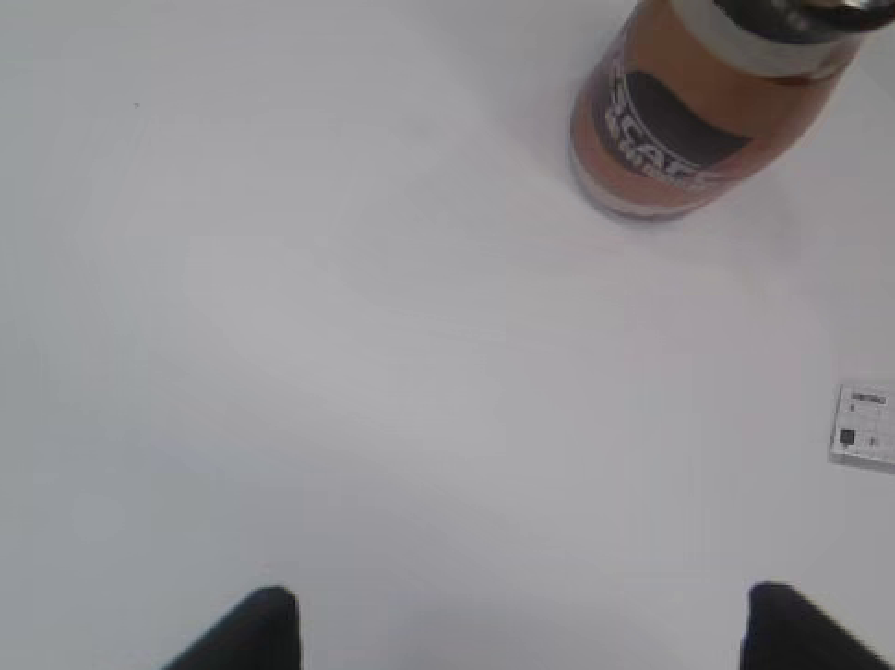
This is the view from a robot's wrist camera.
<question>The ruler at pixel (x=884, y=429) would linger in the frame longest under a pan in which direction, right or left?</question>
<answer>Right.</answer>
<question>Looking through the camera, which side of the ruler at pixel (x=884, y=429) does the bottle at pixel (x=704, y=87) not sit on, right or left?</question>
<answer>Right.</answer>
